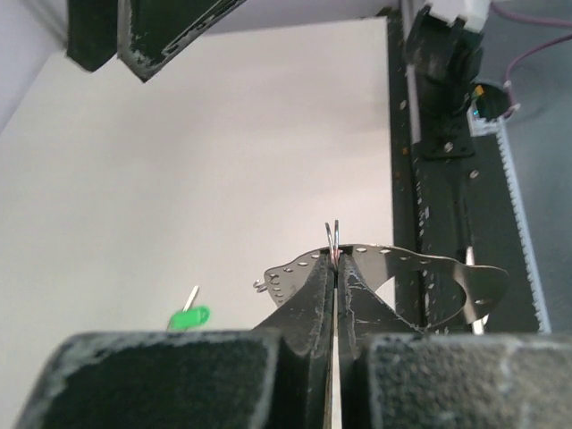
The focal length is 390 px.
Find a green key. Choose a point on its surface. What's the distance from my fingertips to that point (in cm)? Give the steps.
Where the fingertips would meet: at (336, 261), depth ~ 14.9 cm
Green key: at (187, 319), depth ~ 46.1 cm
Forward = object depth - fingertip depth = 46.1 - 14.9 = 31.2 cm
Right of the fingertips ~ -18.4 cm
Down from the fingertips ~ 10.7 cm
Distance = sqrt(forward**2 + right**2 + down**2) = sqrt(31.2**2 + (-18.4)**2 + 10.7**2) = 37.8 cm
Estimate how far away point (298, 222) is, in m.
0.52
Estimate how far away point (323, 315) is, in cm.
8.9
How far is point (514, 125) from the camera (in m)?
0.55
